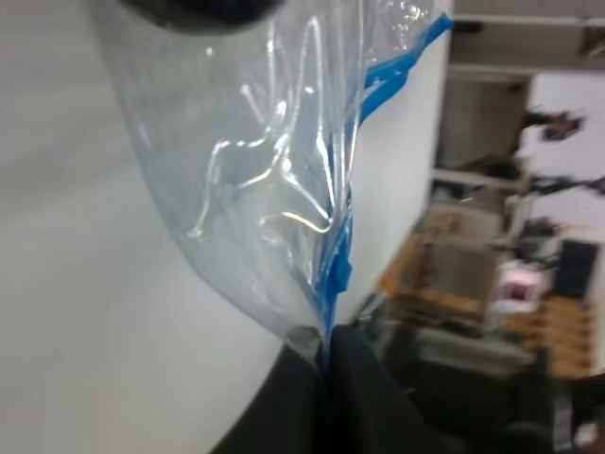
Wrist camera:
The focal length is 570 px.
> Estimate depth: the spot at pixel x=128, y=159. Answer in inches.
6.5
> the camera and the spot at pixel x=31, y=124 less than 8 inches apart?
yes
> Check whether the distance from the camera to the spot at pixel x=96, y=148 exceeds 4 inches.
yes
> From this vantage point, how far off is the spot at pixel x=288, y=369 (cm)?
10.0
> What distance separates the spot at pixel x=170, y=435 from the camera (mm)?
214
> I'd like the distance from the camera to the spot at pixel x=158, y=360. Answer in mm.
199
